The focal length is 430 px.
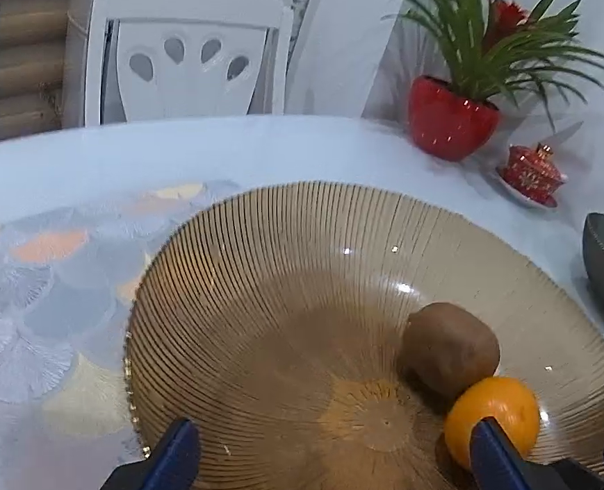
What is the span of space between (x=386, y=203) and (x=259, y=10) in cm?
59.1

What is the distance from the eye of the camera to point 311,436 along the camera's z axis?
20.7cm

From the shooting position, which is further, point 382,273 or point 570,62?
point 570,62

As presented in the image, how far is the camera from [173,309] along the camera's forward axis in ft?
0.635

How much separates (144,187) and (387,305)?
24.7 centimetres

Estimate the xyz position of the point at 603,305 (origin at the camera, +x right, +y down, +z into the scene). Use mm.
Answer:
(359, 59, 419)

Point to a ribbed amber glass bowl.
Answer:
(263,245)

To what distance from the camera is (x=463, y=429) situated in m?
0.189

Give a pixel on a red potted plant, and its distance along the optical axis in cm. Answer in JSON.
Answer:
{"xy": [454, 116], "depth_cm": 61.0}

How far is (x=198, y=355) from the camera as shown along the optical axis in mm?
203

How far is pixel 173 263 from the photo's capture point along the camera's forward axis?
19.7 cm

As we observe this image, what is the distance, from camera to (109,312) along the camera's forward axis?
240 millimetres

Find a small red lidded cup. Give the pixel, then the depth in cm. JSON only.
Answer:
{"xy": [532, 175], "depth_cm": 58.0}

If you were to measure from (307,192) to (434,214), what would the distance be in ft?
0.301

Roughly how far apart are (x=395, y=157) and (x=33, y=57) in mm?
1442

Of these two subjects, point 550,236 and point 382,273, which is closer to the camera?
point 382,273

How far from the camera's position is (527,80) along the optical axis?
1.906ft

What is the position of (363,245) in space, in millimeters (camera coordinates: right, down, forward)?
(41, 0, 286)

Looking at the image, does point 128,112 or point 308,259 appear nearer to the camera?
point 308,259

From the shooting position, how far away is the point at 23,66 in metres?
1.258

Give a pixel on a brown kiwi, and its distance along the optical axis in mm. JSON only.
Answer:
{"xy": [449, 347], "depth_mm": 218}
